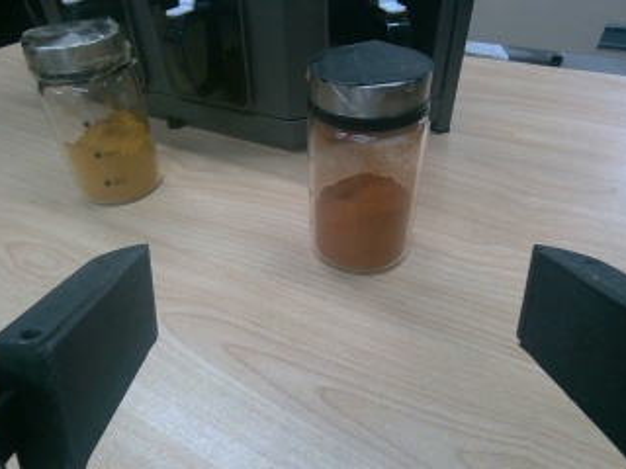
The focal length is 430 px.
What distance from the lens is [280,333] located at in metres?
0.235

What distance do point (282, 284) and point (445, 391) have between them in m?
0.109

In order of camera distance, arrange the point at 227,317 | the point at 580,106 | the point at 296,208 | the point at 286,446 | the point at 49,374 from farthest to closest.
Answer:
1. the point at 580,106
2. the point at 296,208
3. the point at 227,317
4. the point at 286,446
5. the point at 49,374

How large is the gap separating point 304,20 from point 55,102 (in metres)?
0.189

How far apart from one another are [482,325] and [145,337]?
0.202 meters

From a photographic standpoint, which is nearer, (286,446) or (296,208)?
(286,446)

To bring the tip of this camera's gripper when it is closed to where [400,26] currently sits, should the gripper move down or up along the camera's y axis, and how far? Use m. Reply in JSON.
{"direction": "up", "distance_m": 0.158}

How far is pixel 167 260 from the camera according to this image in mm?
281

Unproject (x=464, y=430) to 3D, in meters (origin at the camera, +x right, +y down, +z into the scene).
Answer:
(0.069, 0.090, 0.195)

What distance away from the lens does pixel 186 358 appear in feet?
0.725

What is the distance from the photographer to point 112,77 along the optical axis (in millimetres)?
280

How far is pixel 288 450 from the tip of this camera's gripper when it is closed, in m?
0.118

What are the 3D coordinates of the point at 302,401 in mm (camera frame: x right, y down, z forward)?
(-5, 81, 205)

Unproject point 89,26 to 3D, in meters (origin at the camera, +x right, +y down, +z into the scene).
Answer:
(-0.151, -0.141, 0.280)

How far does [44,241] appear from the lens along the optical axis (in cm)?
29.7

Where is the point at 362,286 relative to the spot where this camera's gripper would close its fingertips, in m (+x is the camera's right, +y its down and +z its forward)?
(0.025, 0.025, 0.150)

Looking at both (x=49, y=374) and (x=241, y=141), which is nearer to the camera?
(x=49, y=374)

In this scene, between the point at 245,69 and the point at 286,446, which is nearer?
the point at 286,446

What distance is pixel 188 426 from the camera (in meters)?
0.195

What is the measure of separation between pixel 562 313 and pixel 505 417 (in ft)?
0.456

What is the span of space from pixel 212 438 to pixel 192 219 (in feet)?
0.545

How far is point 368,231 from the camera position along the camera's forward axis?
24.8 centimetres

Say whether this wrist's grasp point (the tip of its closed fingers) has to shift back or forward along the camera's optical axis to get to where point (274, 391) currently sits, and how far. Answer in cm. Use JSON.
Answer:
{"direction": "forward", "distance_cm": 9.6}

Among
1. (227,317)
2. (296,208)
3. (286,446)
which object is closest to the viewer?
(286,446)

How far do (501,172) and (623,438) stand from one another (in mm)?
308

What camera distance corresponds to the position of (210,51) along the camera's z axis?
0.356m

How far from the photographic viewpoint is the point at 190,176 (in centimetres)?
35.7
